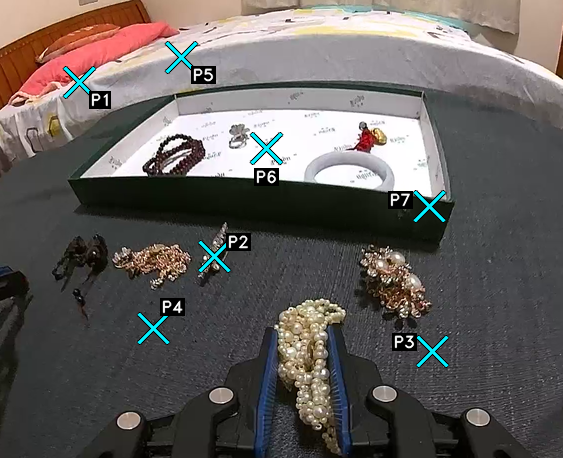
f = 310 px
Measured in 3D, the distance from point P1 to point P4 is 100.3 centimeters.
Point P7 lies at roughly 16.0 centimeters from the camera.
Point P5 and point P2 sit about 56.5 centimeters from each other.
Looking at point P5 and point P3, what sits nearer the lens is point P3.
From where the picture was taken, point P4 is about 15.8 centimeters away.
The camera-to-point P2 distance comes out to 18.5 centimeters.
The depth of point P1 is 75.8 centimeters.
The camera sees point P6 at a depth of 28.5 centimeters.
